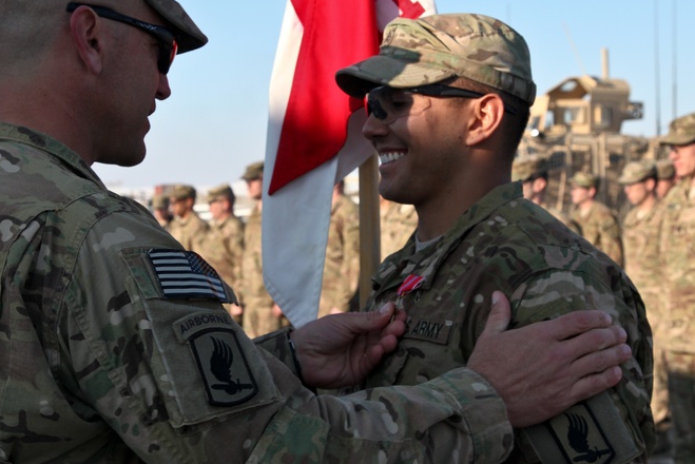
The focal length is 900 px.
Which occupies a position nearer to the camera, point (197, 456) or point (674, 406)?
point (197, 456)

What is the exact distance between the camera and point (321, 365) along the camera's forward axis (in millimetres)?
2135

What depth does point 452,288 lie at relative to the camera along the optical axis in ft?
6.36

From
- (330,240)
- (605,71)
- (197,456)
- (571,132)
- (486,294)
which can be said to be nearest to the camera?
(197,456)

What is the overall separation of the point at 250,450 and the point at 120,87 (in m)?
0.77

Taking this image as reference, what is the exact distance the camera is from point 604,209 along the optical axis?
9.86 metres

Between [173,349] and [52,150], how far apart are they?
510mm

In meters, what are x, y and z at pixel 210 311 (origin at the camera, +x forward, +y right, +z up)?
(1.40, -0.21, -0.12)

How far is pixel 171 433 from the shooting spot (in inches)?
52.8

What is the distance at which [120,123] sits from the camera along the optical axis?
5.75 ft

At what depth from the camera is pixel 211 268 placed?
1.59 metres

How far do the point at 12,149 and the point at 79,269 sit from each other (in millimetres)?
336

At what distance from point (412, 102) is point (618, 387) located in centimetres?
83

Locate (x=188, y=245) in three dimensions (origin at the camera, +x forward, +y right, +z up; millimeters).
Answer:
(12171, -2171, -180)

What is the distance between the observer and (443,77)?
2.09 meters

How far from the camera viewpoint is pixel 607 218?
9.77 m

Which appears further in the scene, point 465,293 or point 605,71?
point 605,71

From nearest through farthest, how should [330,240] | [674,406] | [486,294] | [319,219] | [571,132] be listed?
[486,294] → [319,219] → [674,406] → [330,240] → [571,132]

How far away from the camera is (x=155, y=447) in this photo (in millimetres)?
1350

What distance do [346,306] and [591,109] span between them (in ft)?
42.0

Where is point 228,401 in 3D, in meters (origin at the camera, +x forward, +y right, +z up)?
(1.34, -0.18, -0.25)

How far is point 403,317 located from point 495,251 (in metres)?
0.27
